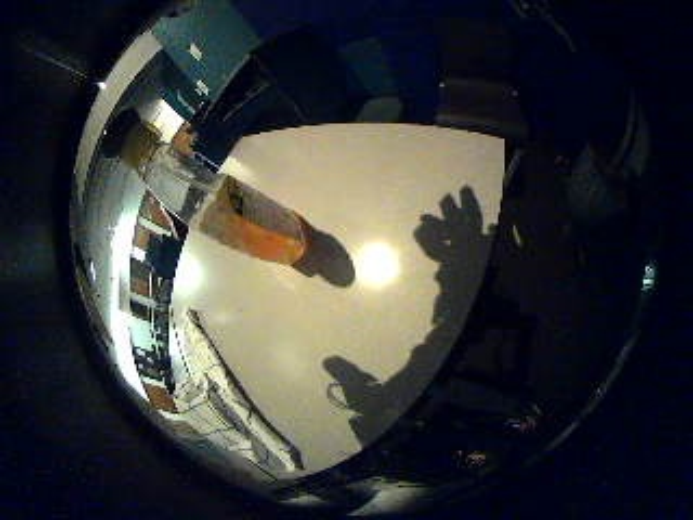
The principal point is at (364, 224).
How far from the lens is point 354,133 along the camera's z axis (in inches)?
8.83

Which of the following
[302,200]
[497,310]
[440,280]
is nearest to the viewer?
[440,280]

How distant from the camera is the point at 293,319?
0.470ft

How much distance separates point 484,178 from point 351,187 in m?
0.14

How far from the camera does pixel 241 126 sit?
153.7cm

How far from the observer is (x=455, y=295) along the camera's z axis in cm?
10.5

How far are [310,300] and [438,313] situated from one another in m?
0.12

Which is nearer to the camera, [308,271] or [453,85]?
[308,271]

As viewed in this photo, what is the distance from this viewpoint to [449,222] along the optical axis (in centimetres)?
12.9

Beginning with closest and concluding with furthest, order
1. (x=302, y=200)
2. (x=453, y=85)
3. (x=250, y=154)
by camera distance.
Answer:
(x=302, y=200)
(x=250, y=154)
(x=453, y=85)

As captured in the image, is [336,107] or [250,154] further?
[336,107]

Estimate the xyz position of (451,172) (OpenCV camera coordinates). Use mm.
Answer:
(83, -45, 145)

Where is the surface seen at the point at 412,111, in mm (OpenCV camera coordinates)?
(358, -836, 1107)

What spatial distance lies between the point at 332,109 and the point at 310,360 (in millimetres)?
1317

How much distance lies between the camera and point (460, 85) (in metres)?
0.64

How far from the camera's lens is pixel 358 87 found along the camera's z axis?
42.52 inches

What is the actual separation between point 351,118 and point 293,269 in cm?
121.9

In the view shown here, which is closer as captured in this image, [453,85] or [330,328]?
[330,328]

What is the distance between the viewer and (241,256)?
0.705 ft

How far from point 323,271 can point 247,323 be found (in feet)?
0.48

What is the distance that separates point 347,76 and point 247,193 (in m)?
1.41

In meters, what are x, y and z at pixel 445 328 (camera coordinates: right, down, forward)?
(0.058, 0.081, 0.098)

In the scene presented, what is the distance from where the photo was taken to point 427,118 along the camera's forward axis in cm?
111.0
